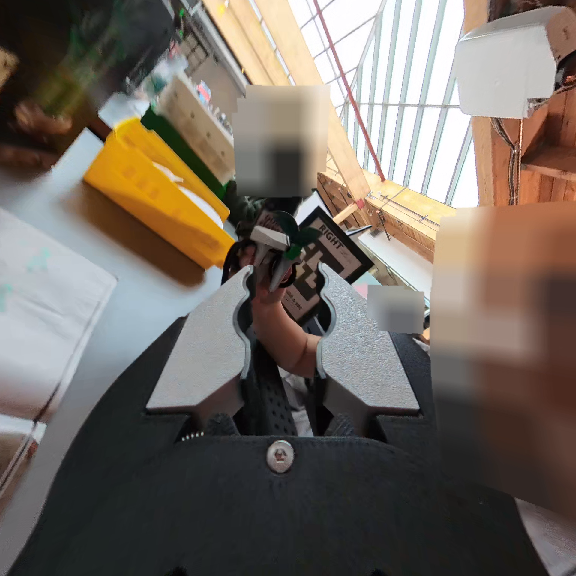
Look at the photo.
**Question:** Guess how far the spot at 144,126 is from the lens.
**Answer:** about 662 mm

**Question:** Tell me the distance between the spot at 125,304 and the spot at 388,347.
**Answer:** about 330 mm

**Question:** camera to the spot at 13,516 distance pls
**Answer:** about 140 mm

